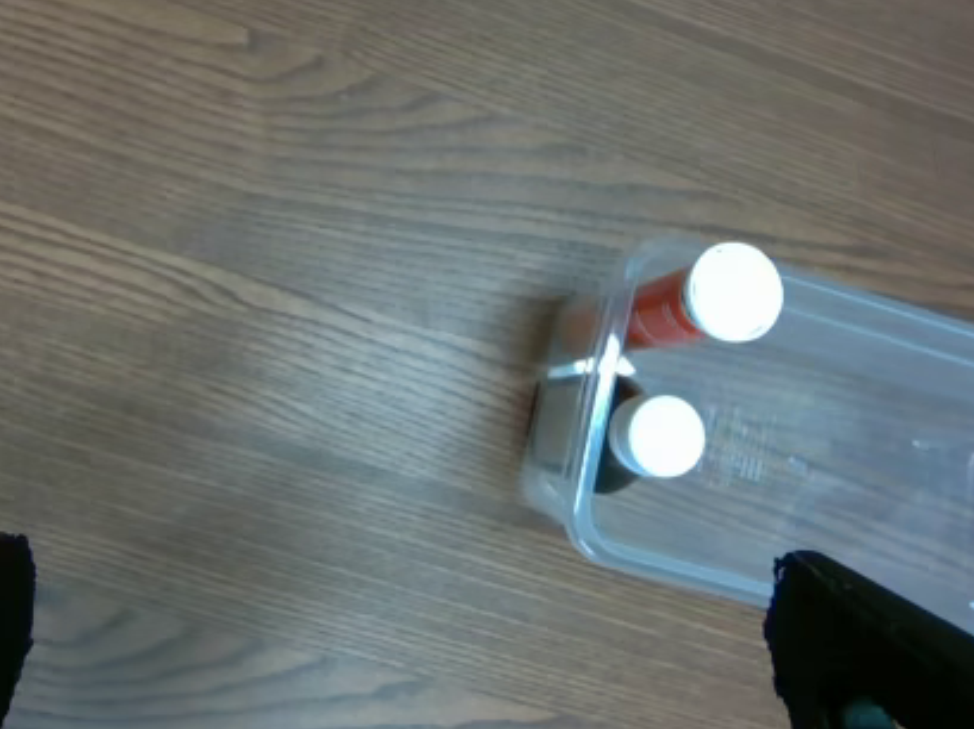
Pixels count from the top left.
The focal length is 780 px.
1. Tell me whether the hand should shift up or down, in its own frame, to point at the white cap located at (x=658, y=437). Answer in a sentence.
Shift down.
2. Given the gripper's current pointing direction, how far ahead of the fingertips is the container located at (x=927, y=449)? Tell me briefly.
11.0 in along the approach axis.
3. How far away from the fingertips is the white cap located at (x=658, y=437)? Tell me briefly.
8.2 in, roughly.
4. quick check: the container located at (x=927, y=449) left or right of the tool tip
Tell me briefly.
Going by the photo, right.
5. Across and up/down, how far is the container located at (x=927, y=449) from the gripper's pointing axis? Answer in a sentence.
Go 11.6 in right and 7.4 in down.
